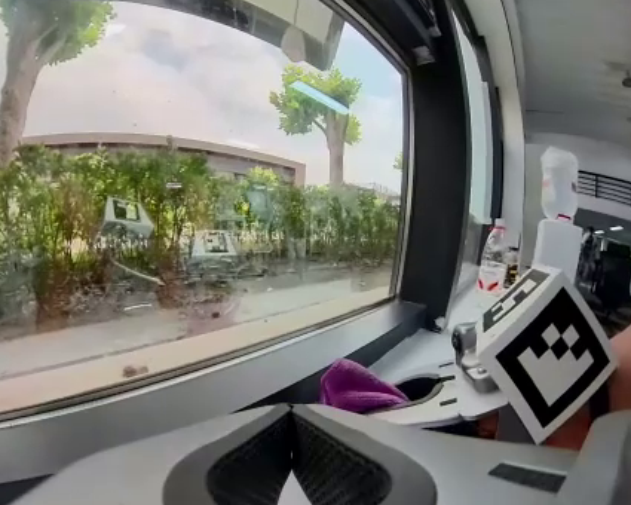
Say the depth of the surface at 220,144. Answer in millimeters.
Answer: The camera is 225 mm from the surface at 220,144.
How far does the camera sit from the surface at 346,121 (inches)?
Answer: The camera is 14.5 in from the surface at 346,121.
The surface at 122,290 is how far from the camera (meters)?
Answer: Looks like 0.163 m.
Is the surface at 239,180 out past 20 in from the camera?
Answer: Nope.
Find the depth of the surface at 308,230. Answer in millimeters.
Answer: It's about 328 mm away.
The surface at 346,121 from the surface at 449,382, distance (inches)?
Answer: Approximately 15.4 in.
